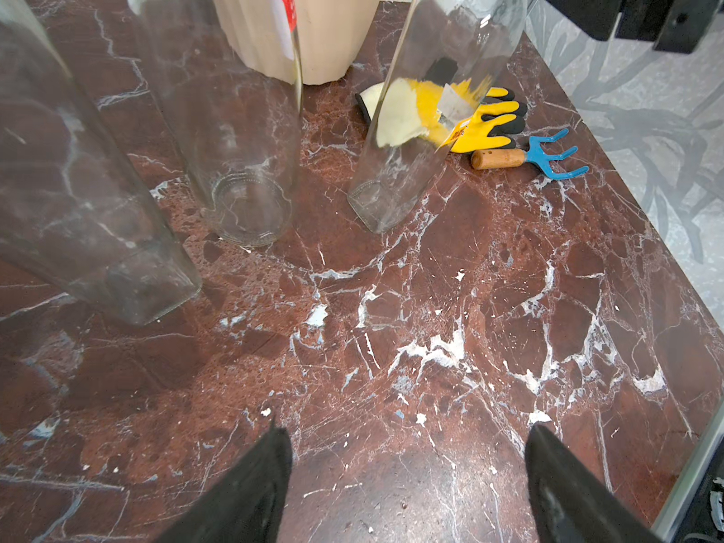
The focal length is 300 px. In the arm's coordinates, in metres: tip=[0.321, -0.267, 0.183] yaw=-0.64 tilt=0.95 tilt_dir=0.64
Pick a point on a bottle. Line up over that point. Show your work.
Bottle: at (69, 217)
Going straight down, the gripper lands at: (327, 427)
Error right in the image ≈ -0.124 m
Error up in the image ≈ 0.073 m
Image right, in the arm's axes = (cos(yaw), sin(yaw)) = (cos(-0.64), sin(-0.64)) = (0.802, -0.597)
Image up, in the arm's axes = (-sin(yaw), cos(yaw)) = (0.597, 0.802)
Move = error right × image right + error up × image up = -0.124 × (0.802, -0.597) + 0.073 × (0.597, 0.802) = (-0.056, 0.133) m
Target = tip + move = (0.321, -0.267) + (-0.056, 0.133) = (0.265, -0.134) m
Distance to move = √((-0.056)² + 0.133²) = 0.144 m
Lined up before moving (within 0.02 m)? 0.144 ≥ 0.02, so no
